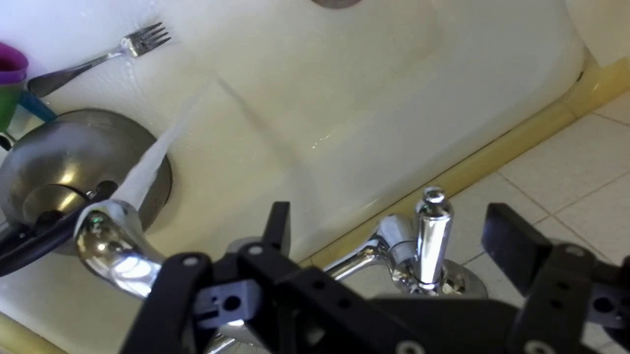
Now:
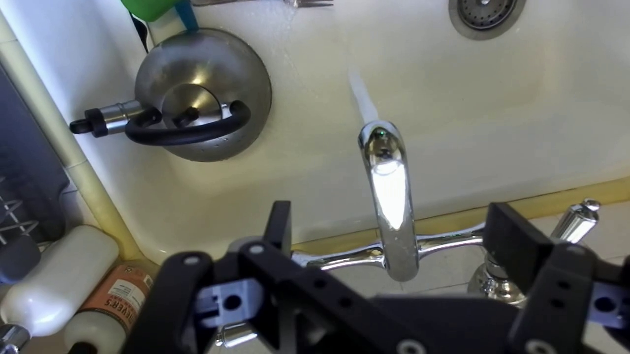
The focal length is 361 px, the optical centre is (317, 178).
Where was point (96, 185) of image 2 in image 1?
[3, 322]
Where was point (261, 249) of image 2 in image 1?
on the gripper
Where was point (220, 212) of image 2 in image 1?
hidden
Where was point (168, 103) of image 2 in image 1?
[31, 212]
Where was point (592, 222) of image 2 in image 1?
[444, 220]
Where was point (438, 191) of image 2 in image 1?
[365, 188]
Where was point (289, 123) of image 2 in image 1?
[197, 171]
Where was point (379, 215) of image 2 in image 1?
hidden
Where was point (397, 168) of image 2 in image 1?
[131, 261]
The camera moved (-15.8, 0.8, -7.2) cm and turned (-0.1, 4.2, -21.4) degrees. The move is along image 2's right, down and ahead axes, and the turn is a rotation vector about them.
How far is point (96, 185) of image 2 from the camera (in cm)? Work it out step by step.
Same point in image 1: (3, 322)
Lens distortion: small
Corrected for the turn = (3, 322) rotated by (0.1, -4.2, 21.4) degrees = (-81, 193)
Parallax in x = -81 - 96 = -177 px
Pixels from centre = -81 - 317 = -398 px
Depth = (focal length * move right - pixels from centre * move ahead) / parallax = (361 * (-15.8) - (-398) * (-7.2)) / (-177) = (-5703.8 - 2865.6) / (-177) = -8569.4 / (-177) = 48.4 cm
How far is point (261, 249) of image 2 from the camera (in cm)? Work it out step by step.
Same point in image 1: it moves with the camera, so can't triangulate
Depth by eye: about 11.6 cm
